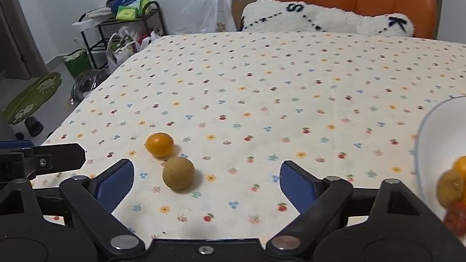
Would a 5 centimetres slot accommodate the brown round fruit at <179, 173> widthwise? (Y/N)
Y.

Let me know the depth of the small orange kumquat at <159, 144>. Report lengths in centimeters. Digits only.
24.7

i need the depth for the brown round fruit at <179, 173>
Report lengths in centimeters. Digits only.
21.2

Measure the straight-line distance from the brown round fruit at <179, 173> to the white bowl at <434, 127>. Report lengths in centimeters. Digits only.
21.9

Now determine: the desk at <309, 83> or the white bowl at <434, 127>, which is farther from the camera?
desk

